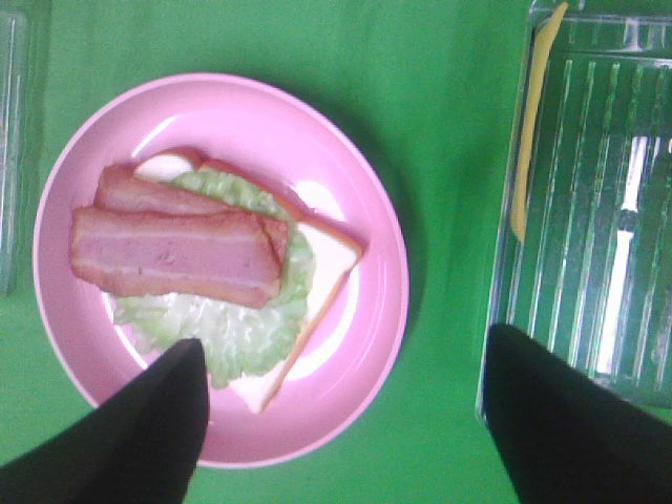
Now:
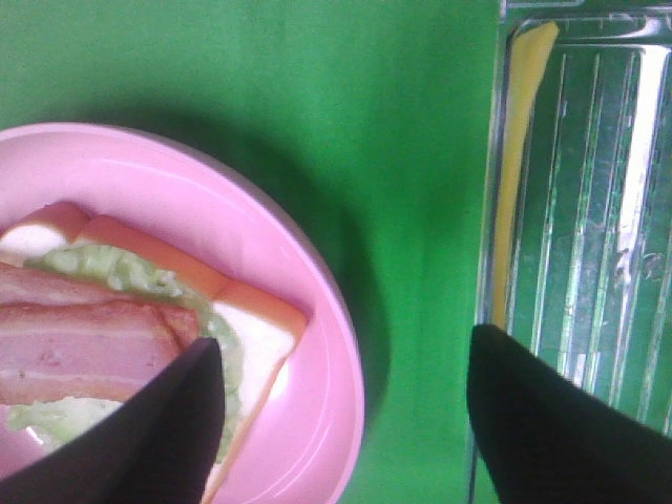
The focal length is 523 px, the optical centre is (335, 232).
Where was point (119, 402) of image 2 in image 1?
[212, 300]
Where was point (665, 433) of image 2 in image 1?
[635, 355]
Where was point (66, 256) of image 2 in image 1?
[192, 178]
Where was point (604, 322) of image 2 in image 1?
[591, 264]
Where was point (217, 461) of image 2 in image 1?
[282, 357]
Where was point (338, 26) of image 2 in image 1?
[409, 31]
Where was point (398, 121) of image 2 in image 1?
[446, 101]
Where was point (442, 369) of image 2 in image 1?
[464, 297]
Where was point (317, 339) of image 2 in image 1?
[370, 264]
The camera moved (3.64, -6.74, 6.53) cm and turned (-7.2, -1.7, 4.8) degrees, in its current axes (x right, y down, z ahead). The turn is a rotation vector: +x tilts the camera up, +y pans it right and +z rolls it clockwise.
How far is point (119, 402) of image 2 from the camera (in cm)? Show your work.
In image 1: (212, 300)
Lens distortion: small
With the camera's turn undone = (212, 300) rotated by (7.2, 1.7, -4.8) degrees = (233, 243)
Parallax in y = 243 - 402 = -159 px
Pixels from centre = 243 - 232 = 11 px
Depth = (focal length * move down - pixels from centre * move ahead) / parallax = (523 * (-6.74) - 11 * 6.53) / (-159) = (-3525.02 - 71.83) / (-159) = -3596.85 / (-159) = 22.6 cm
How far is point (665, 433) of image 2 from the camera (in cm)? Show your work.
In image 1: (635, 355)
Lens distortion: small
With the camera's turn undone = (635, 355) rotated by (7.2, 1.7, -4.8) degrees = (657, 263)
Parallax in y = 263 - 433 = -170 px
Pixels from centre = 263 - 232 = 31 px
Depth = (focal length * move down - pixels from centre * move ahead) / parallax = (523 * (-6.74) - 31 * 6.53) / (-170) = (-3525.02 - 202.43) / (-170) = -3727.45 / (-170) = 21.9 cm
